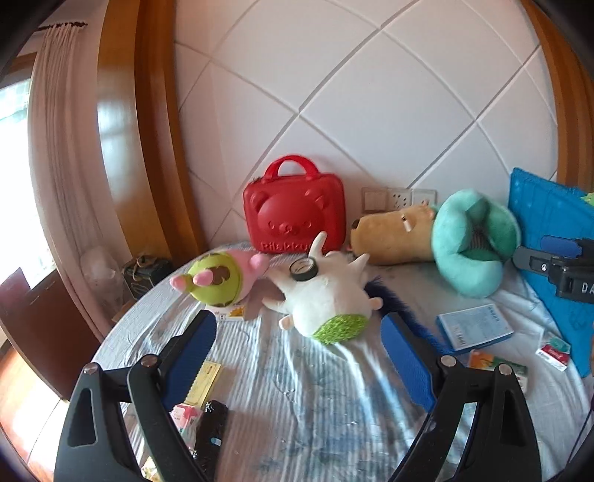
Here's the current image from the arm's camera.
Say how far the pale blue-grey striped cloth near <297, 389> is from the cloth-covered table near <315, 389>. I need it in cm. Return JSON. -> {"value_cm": 3.0}
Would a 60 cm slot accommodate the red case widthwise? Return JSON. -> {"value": true}
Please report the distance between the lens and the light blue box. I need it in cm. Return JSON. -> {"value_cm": 33.8}
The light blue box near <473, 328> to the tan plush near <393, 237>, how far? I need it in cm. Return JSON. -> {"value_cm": 30.7}
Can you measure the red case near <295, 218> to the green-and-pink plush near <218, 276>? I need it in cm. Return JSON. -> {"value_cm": 28.8}
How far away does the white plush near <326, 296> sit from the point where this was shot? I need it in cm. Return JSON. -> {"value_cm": 38.9}
